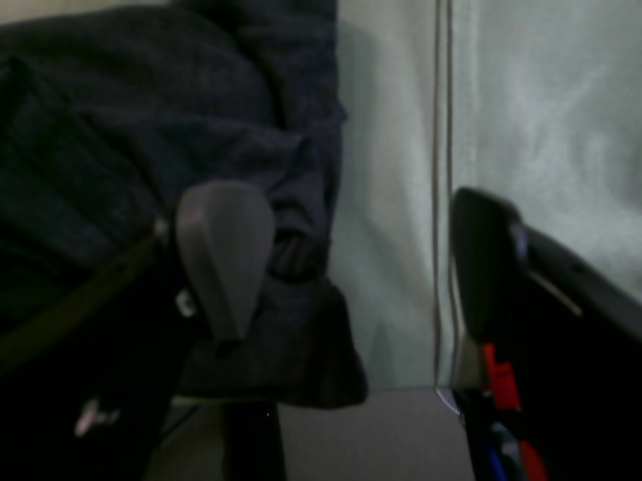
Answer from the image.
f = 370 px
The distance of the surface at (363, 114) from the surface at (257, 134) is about 59 millimeters.
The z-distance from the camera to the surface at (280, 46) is 165 millimeters.
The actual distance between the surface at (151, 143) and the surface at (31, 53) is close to 90 millimeters.
